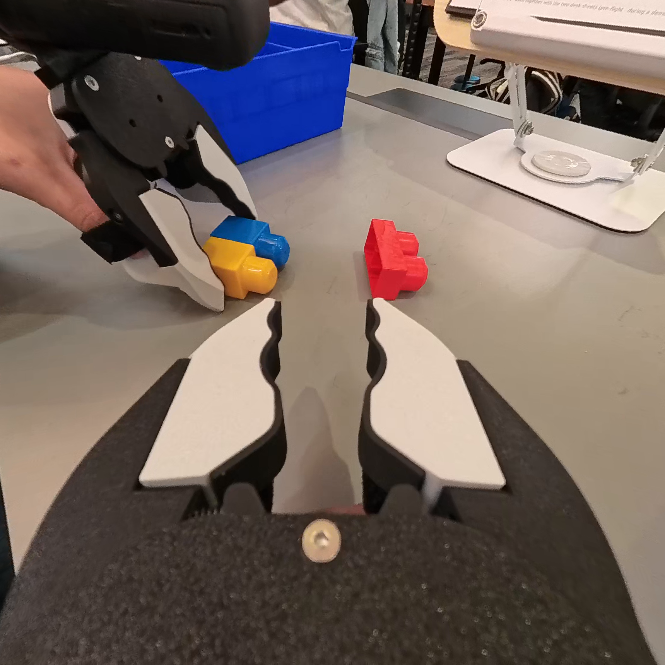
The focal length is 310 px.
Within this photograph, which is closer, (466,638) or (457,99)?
(466,638)

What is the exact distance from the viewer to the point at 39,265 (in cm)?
26.7

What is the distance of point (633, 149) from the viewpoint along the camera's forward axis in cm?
42.3

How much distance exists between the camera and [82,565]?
0.049 meters

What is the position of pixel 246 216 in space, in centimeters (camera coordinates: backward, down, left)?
(-26.0, -9.9, 7.4)

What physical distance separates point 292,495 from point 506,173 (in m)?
0.414

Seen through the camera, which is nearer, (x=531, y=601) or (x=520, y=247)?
(x=531, y=601)

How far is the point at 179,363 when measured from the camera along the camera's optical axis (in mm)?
89

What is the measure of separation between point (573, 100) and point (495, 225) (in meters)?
2.246

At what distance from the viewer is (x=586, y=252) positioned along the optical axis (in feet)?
0.938

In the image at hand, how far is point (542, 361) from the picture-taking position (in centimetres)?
21.4

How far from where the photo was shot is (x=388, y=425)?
2.90 inches

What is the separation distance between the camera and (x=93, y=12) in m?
0.115

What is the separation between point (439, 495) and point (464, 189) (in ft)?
1.230

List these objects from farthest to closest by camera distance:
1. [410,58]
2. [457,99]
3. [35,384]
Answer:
[410,58] > [457,99] > [35,384]

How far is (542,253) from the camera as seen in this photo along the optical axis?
0.937ft

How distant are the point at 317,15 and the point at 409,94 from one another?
76.2cm

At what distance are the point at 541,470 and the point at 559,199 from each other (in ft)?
1.241

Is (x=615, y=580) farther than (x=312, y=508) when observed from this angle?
No

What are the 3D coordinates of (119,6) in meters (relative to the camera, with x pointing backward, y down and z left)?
(-0.112, -0.122, 0.080)

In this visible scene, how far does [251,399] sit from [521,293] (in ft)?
0.819

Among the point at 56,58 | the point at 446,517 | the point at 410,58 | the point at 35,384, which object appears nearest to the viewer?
the point at 446,517

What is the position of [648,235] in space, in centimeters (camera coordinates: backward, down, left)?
(-30.3, -9.3, -30.0)
